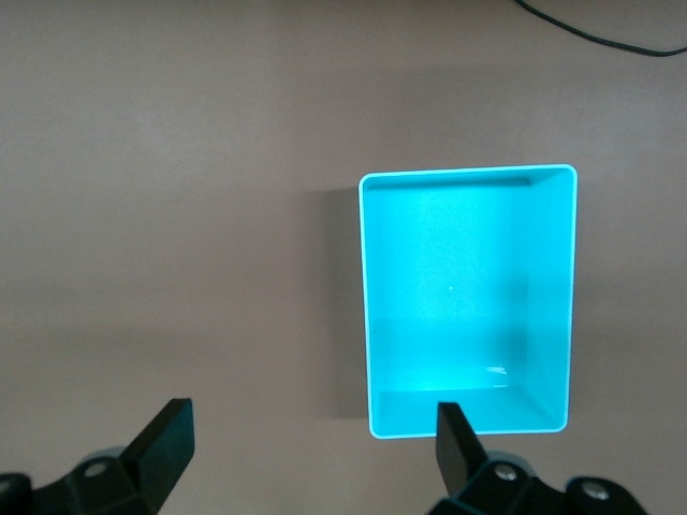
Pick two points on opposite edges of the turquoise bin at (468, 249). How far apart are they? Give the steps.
Real size ≈ 25.8 cm
Opposite edges: (365, 305), (571, 297)
Size in pixels = √((571 − 365)² + (305 − 297)²) = 206 px
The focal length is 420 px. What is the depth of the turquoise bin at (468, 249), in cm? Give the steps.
Distance = focal length × real size ÷ size in pixels = 420 × 25.8 ÷ 206 = 52.6 cm
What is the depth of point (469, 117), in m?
0.544
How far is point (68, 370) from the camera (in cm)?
61.2
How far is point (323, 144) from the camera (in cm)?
55.3
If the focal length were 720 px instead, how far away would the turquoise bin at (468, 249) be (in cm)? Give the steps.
Distance = focal length × real size ÷ size in pixels = 720 × 25.8 ÷ 206 = 90.2 cm
